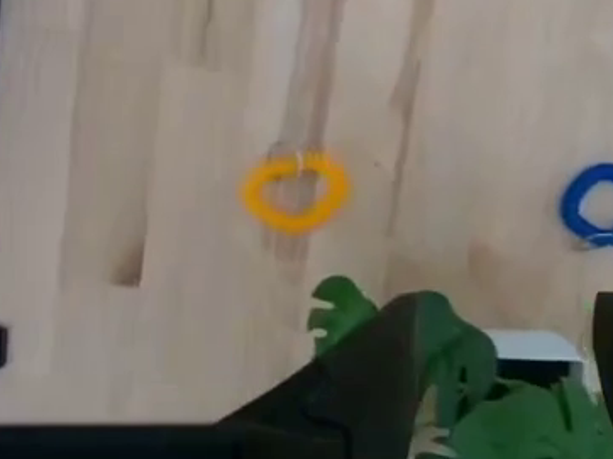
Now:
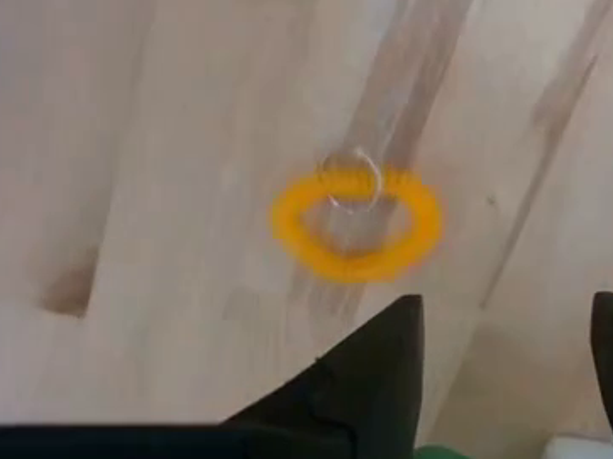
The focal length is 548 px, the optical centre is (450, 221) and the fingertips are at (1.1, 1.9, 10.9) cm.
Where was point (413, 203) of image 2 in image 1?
[328, 173]
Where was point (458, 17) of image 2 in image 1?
[331, 55]
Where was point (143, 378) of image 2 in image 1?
[182, 326]
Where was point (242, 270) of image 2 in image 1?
[231, 236]
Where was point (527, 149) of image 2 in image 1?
[392, 126]
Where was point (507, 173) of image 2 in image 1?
[382, 145]
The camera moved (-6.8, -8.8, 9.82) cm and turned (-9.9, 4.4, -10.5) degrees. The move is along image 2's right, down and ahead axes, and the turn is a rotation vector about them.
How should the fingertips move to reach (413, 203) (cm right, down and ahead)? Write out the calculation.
Same point in image 1: (328, 173)
Lens distortion: small
Corrected for the turn = (328, 173) rotated by (9.9, -4.4, 10.5) degrees = (298, 47)
Shift in y = 47 - 203 = -156 px
Pixels from centre = 47 - 221 = -174 px
Depth = (focal length * move down - pixels from centre * move ahead) / shift = (548 * (-8.8) - (-174) * 9.82) / (-156) = (-4822.4 - (-1708.68)) / (-156) = -3113.72 / (-156) = 20.0 cm
Right of the camera = (x - centre x) * depth / focal length = (413 - 450) * 20.0 / 548 = -1.4 cm
Down from the camera = (y - centre y) * depth / focal length = (203 - 221) * 20.0 / 548 = -0.7 cm
Offset = (right, down, depth) - fingertips = (-1.4, -0.7, 20.0) - (1.1, 1.9, 10.9) = (-2.5, -2.6, 9.1) cm
Between the fingers? no
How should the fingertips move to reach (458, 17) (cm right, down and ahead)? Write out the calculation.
Same point in image 1: (331, 55)
Lens distortion: small
Corrected for the turn = (331, 55) rotated by (9.9, -4.4, 10.5) degrees = (320, -85)
Shift in x = 320 - 458 = -138 px
Pixels from centre = 320 - 450 = -130 px
Depth = (focal length * move right - pixels from centre * move ahead) / shift = (548 * (-6.8) - (-130) * 9.82) / (-138) = (-3726.4 - (-1276.6)) / (-138) = -2449.8 / (-138) = 17.8 cm
Right of the camera = (x - centre x) * depth / focal length = (458 - 450) * 17.8 / 548 = 0.3 cm
Down from the camera = (y - centre y) * depth / focal length = (17 - 221) * 17.8 / 548 = -6.6 cm
Offset = (right, down, depth) - fingertips = (0.3, -6.6, 17.8) - (1.1, 1.9, 10.9) = (-0.8, -8.5, 6.9) cm
Between the fingers? no
